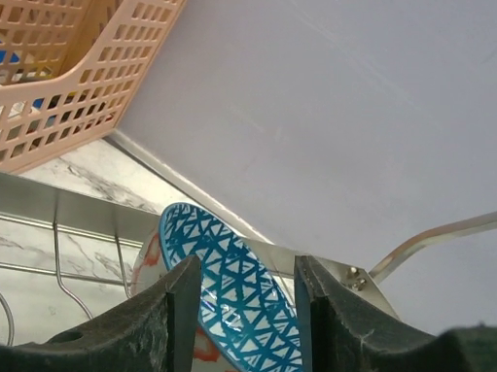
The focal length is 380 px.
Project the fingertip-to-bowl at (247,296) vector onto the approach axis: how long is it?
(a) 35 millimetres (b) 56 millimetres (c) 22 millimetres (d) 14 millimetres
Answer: a
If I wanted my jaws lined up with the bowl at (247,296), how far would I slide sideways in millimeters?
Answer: left: 4 millimetres
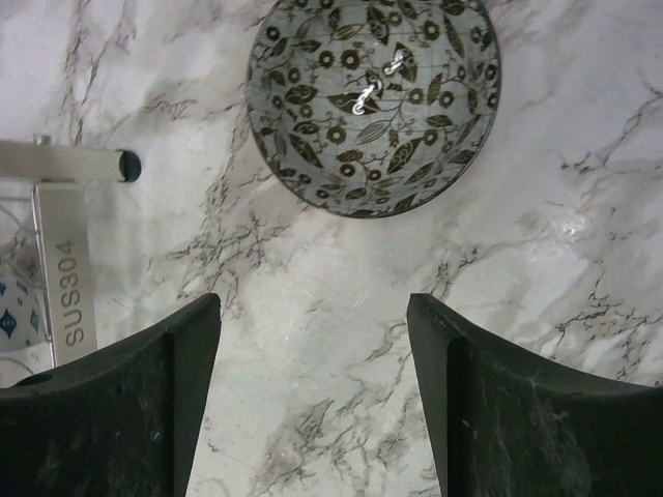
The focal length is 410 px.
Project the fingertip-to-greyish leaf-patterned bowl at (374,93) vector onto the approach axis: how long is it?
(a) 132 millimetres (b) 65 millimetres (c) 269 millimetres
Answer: a
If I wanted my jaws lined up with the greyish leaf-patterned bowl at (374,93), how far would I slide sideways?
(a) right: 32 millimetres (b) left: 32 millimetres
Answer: a
